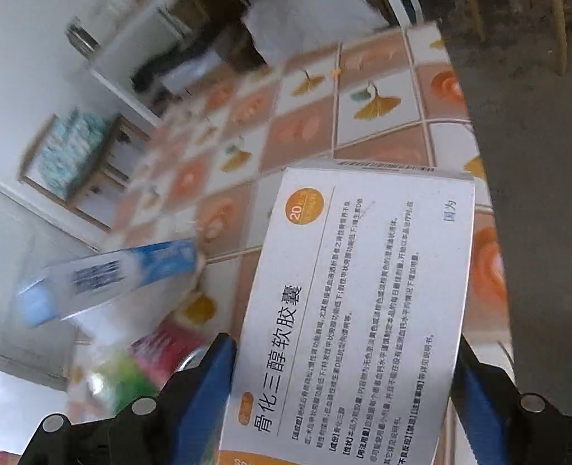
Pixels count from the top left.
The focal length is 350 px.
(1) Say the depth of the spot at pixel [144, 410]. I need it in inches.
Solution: 2.9
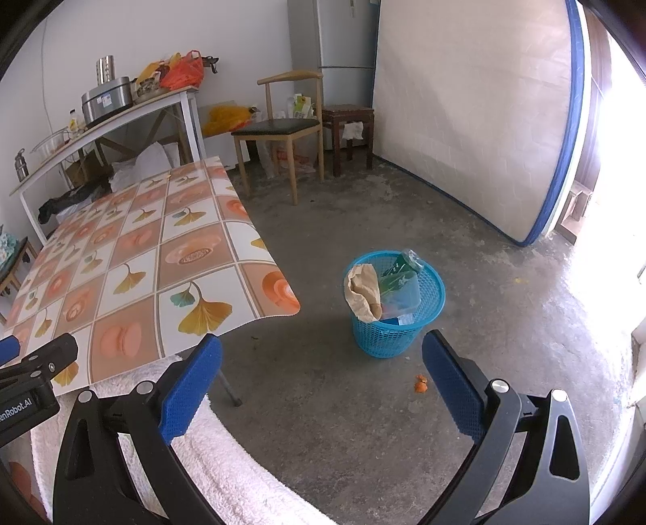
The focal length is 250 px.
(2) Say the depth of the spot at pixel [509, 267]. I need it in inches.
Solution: 34.8
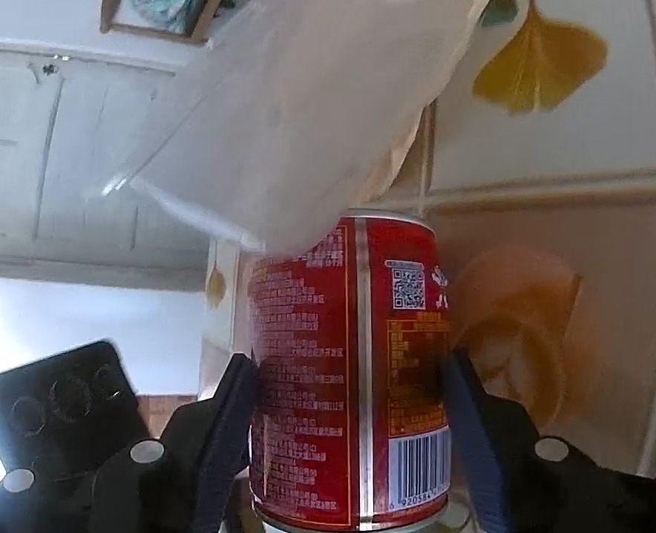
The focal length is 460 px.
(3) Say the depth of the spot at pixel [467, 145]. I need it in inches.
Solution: 6.0
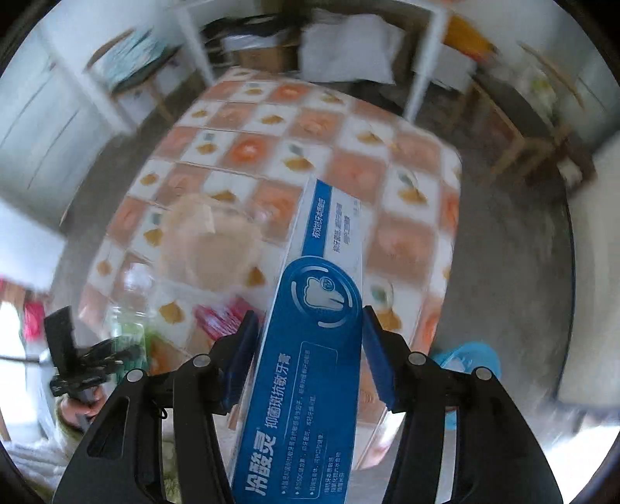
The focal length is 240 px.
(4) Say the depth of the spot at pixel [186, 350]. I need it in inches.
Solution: 11.2
